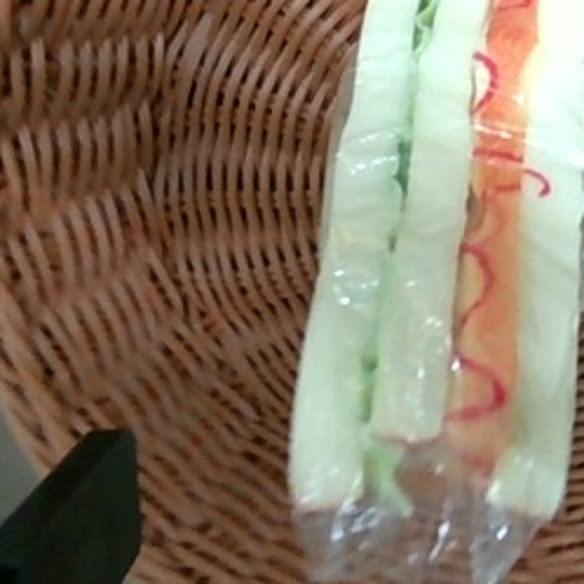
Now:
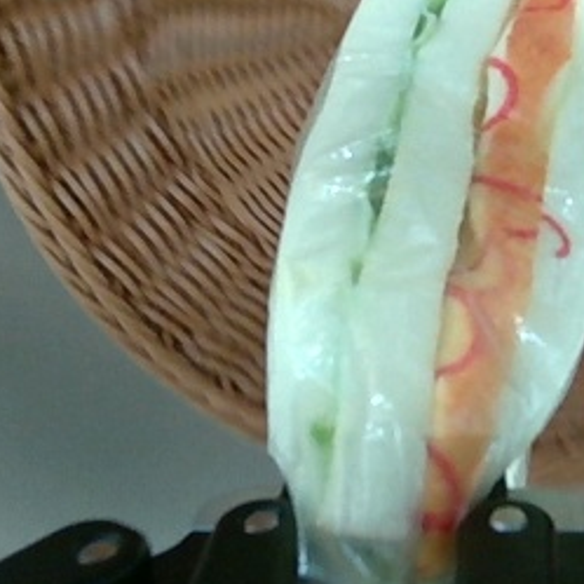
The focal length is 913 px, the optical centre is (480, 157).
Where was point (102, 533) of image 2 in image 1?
on the gripper
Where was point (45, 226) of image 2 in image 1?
[15, 380]
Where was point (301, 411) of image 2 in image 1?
moved
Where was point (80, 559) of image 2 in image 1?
on the gripper
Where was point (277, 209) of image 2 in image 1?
[289, 372]
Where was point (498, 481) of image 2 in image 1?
on the gripper
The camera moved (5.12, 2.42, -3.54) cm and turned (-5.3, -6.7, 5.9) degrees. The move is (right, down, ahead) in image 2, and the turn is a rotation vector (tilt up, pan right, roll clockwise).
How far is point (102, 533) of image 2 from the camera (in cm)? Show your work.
Match in image 1: it moves with the camera, so can't triangulate
Depth ~ 11.1 cm
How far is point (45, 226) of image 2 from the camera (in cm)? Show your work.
Match in image 1: (15, 380)
Lens distortion: small
Corrected for the turn = (15, 380) rotated by (5.3, 6.7, -5.9) degrees = (169, 322)
Disparity in x = 169 - 45 = 124 px
Pixels from centre = 169 - 480 = -311 px
Depth = (focal length * move right - pixels from centre * move ahead) / disparity = (913 * 5.12 - (-311) * (-3.54)) / 124 = (4674.56 - 1100.94) / 124 = 3573.62 / 124 = 28.8 cm
